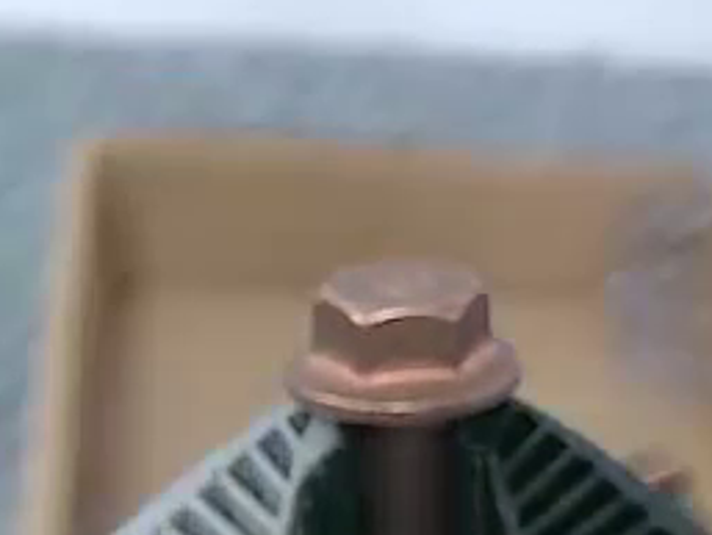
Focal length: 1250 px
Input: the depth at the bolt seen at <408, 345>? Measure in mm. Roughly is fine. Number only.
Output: 110
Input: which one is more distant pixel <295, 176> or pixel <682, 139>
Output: pixel <682, 139>
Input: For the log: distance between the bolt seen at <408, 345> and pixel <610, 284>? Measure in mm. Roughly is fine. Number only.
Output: 179
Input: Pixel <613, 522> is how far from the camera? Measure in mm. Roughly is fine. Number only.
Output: 98
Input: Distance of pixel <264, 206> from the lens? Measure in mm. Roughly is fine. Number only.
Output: 265
